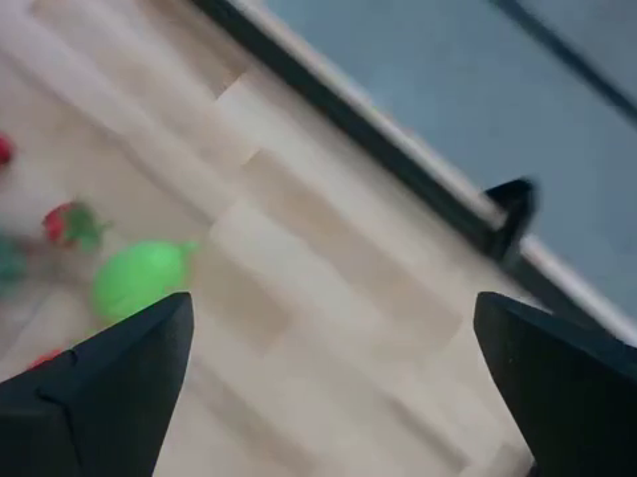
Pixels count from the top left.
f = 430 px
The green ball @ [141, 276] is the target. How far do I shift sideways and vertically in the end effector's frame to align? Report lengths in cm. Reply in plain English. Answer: Aligning the claw with the green ball @ [141, 276] in gripper coordinates takes 12.0 cm left and 6.9 cm down.
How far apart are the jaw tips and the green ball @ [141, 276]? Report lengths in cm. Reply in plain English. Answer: From the fingertips, the distance to the green ball @ [141, 276] comes to 21.3 cm.
